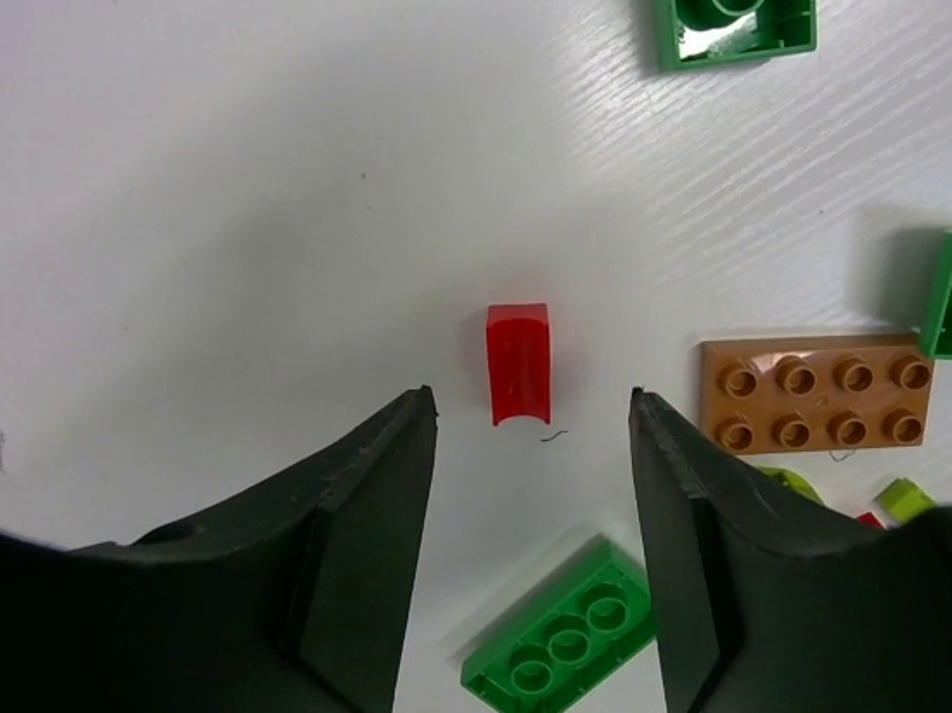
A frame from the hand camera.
- Which way must the orange-brown brick at <817, 393> move to reach the small red lego at <518, 364>, left or right?
- left
- Do you think the small red lego at <518, 364> is narrow enough for the gripper fingers if they open to 0.03 m?
- yes
